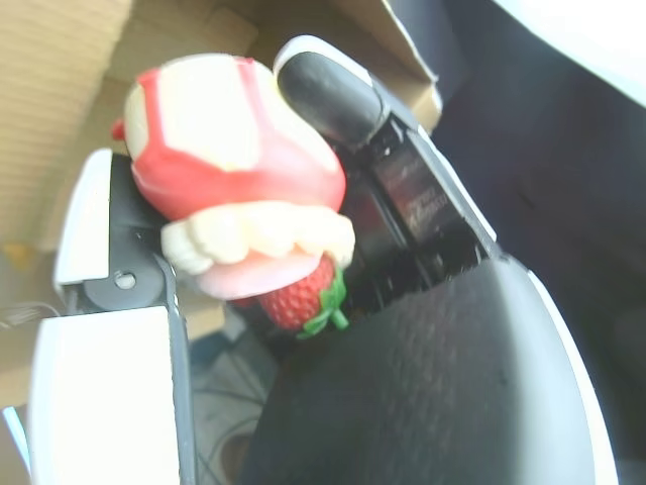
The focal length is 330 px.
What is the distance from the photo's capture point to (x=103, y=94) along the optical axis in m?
0.243

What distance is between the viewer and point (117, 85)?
0.246m
